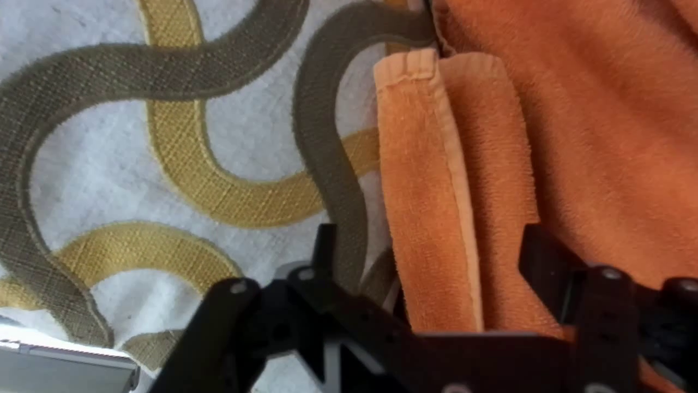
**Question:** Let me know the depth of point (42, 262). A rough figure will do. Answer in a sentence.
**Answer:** The depth of point (42, 262) is 0.17 meters.

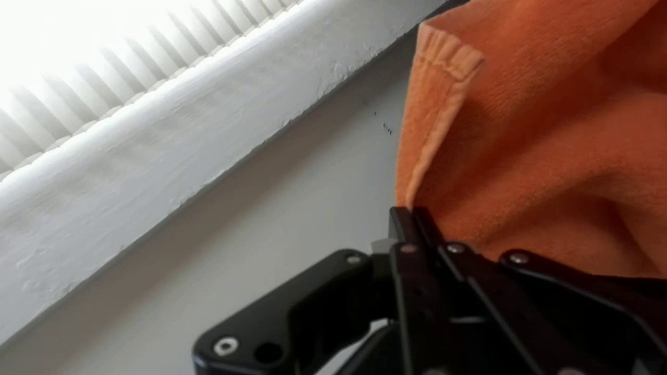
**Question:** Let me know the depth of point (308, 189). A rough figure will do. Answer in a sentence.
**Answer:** The depth of point (308, 189) is 0.46 meters.

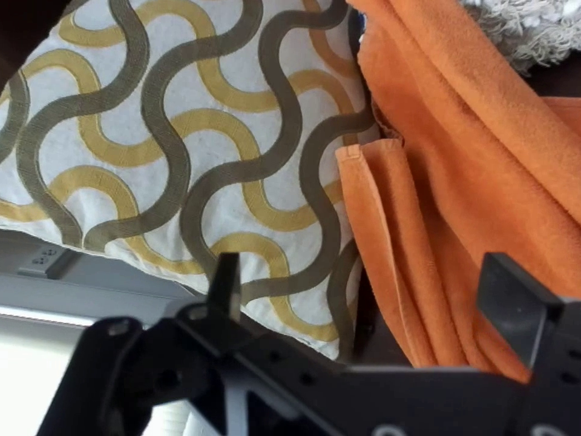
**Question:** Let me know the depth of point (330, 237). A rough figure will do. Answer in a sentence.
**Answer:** The depth of point (330, 237) is 0.46 meters.

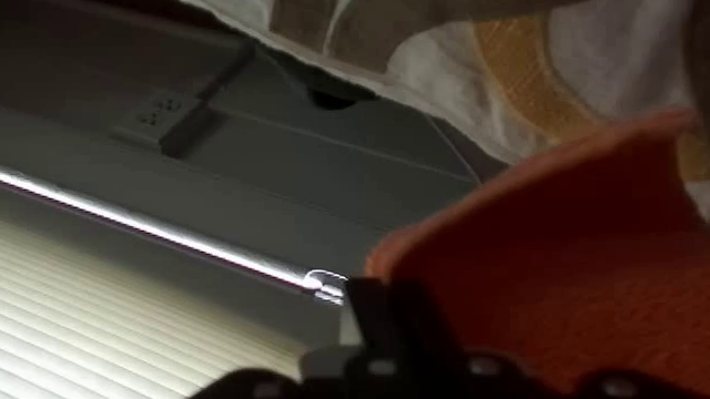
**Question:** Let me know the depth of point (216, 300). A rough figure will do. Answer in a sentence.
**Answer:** The depth of point (216, 300) is 0.64 meters.

